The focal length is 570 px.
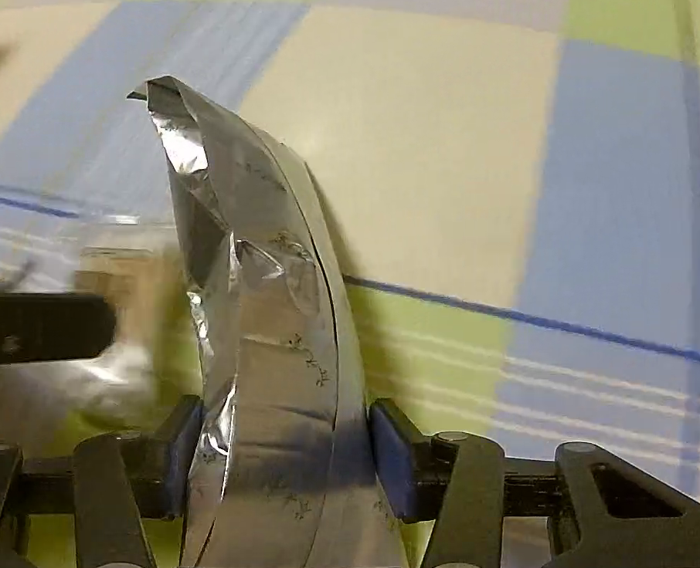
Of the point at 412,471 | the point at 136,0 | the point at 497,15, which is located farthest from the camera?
the point at 136,0

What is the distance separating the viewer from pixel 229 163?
0.450 ft

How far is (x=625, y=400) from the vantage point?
18.5 cm

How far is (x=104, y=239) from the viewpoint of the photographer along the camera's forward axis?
24.0 centimetres

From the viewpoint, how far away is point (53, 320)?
143 mm

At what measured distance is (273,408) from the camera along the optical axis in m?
0.115

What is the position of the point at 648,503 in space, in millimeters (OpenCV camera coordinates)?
(45, 32, 73)

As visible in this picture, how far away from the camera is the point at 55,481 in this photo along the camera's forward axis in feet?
0.261

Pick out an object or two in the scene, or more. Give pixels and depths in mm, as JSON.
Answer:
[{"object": "crinkly foil pouch", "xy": [259, 280], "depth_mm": 125}, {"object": "checked tabletop", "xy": [444, 110], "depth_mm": 260}]

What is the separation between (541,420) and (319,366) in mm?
99

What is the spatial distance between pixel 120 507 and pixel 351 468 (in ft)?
0.201

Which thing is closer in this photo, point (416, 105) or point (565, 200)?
point (565, 200)

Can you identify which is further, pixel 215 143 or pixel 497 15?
pixel 497 15

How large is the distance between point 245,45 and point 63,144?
0.381ft

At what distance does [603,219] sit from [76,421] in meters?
0.225

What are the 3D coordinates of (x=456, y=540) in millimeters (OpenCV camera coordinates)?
(14, 32, 67)

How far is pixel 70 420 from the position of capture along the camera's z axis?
0.201 m

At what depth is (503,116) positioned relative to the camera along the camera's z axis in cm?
25.4
